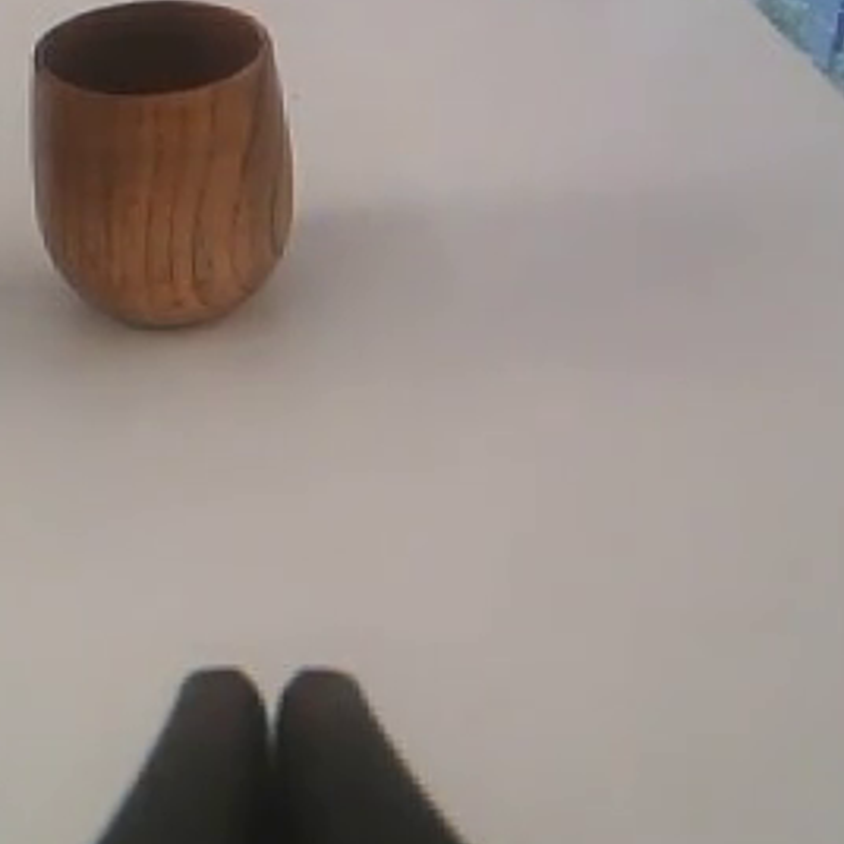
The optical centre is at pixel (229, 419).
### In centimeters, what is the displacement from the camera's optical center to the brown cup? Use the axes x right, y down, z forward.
(-1.9, -7.0, 43.2)

